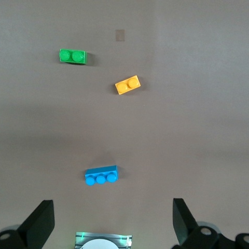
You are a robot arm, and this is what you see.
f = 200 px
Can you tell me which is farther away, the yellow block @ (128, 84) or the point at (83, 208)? The point at (83, 208).
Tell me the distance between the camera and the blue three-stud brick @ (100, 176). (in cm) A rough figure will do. 59 cm.
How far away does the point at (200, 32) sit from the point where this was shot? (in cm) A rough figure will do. 54 cm.
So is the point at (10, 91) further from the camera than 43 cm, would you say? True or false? True.
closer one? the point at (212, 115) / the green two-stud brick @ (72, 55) The green two-stud brick @ (72, 55).
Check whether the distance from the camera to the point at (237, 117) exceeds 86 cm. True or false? False.
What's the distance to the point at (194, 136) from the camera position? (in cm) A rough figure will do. 61 cm.
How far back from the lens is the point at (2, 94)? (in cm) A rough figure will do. 57 cm.
